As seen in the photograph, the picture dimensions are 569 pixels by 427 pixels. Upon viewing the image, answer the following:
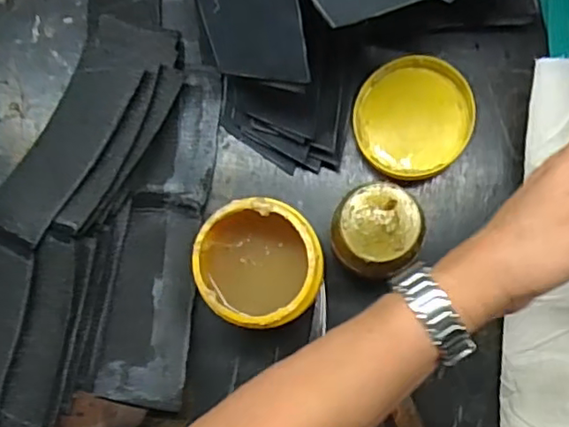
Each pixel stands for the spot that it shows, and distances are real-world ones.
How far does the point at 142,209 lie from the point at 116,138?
60mm

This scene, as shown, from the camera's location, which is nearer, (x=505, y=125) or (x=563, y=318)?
(x=563, y=318)

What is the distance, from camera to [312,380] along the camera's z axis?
1.011 ft

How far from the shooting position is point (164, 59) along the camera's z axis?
0.500 meters

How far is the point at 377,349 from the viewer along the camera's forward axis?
30.0 centimetres

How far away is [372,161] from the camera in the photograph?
0.489 meters

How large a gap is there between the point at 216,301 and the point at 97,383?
5.81 inches

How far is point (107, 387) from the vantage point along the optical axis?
1.575 ft

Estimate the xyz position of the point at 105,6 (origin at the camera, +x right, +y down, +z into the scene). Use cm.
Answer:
(-14.7, -16.6, 51.7)

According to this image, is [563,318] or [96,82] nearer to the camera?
[563,318]

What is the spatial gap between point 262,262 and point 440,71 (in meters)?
0.208

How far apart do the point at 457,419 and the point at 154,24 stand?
0.407 metres

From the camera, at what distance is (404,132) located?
1.641ft

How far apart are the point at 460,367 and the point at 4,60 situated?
47.1 centimetres

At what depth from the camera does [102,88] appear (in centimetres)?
49.0

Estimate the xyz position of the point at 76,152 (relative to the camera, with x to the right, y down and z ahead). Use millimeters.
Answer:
(-162, -45, 474)

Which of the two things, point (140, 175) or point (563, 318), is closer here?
point (563, 318)

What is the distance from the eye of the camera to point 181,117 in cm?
51.7

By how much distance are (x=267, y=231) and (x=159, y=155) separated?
4.68 inches

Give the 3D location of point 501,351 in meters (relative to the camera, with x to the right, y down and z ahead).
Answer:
(0.173, 0.111, 0.469)

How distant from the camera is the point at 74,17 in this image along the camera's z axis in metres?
0.543
